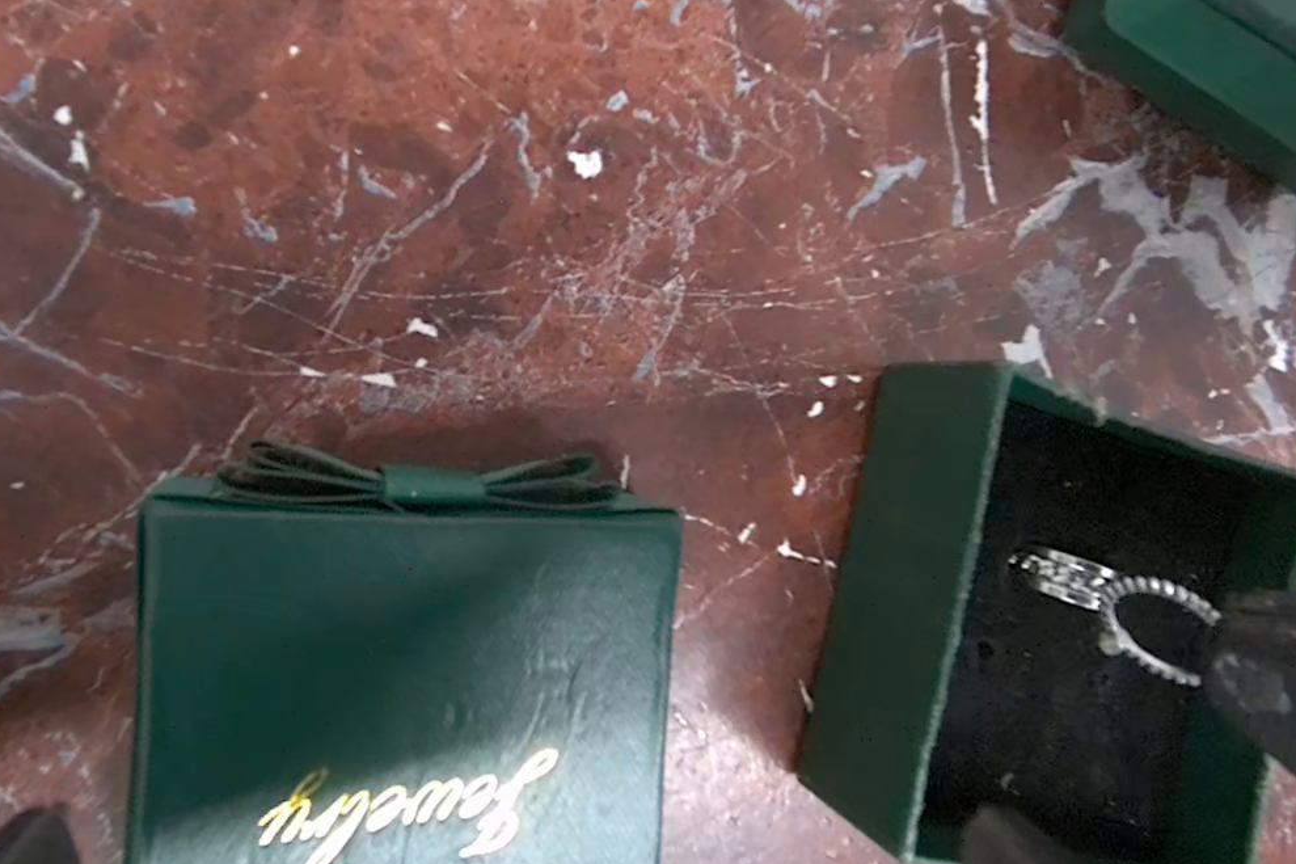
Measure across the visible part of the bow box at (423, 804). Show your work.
Actual span ≈ 8.1 cm
Opposite edges: (131, 788), (660, 817)
Span in pixels = sqrt((660 - 131)^2 + (817 - 788)^2) = 530 px
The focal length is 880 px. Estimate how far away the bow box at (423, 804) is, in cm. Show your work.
Distance from the camera = focal length * actual span / span in pixels = 880 * 8.1 / 530 = 13.4 cm
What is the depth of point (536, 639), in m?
0.14
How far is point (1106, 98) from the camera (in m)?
0.20
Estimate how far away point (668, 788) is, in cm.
16.8
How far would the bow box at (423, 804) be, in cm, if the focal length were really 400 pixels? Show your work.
Distance from the camera = focal length * actual span / span in pixels = 400 * 8.1 / 530 = 6.1 cm
